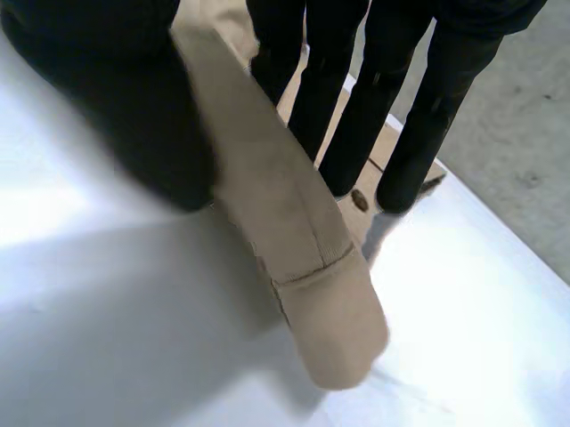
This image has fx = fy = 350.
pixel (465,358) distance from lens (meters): 0.222
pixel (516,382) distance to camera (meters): 0.237
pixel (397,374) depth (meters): 0.179
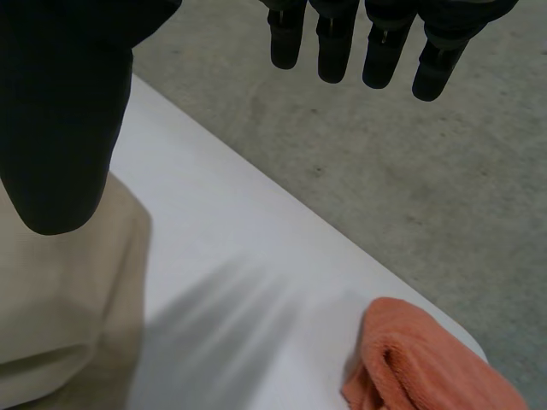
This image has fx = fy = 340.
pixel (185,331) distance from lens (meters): 0.261
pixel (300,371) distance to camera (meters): 0.296
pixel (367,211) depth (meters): 0.672
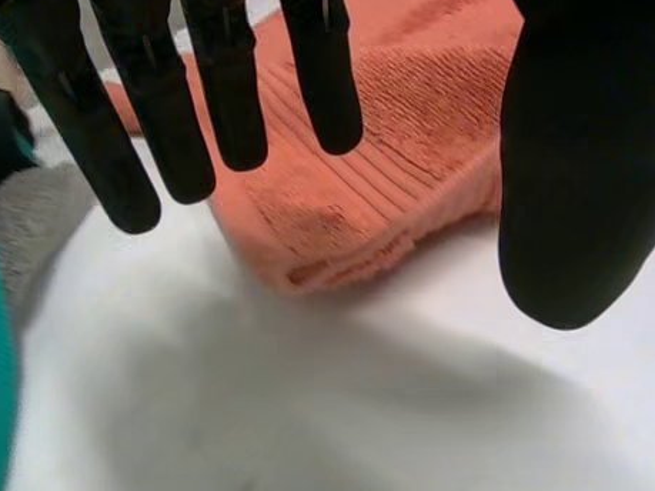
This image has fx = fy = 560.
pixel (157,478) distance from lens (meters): 0.138
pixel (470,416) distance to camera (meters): 0.127
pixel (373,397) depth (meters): 0.139
